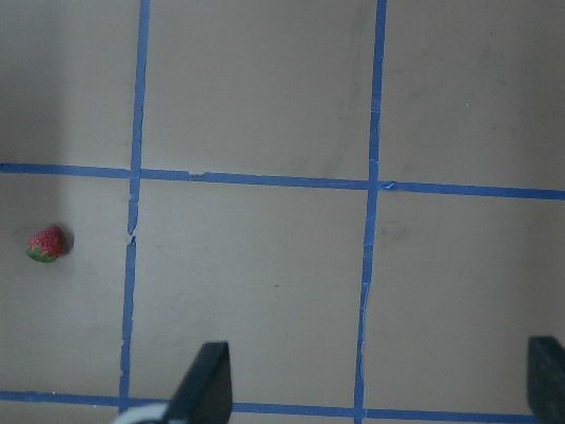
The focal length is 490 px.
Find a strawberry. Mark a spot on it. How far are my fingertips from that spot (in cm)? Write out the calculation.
Where the fingertips would meet: pixel (376, 350), depth ≈ 16.0 cm
Strawberry: pixel (47, 244), depth ≈ 47.6 cm
Forward = object depth - fingertip depth = 47.6 - 16.0 = 31.6 cm
Right of the fingertips ≈ -29.6 cm
Down from the fingertips ≈ 1.0 cm
Distance = sqrt(forward^2 + right^2 + down^2) = sqrt(31.6^2 + (-29.6)^2 + 1.0^2) = 43.3 cm
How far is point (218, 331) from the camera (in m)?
0.505
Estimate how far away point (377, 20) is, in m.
0.505
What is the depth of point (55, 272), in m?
0.501
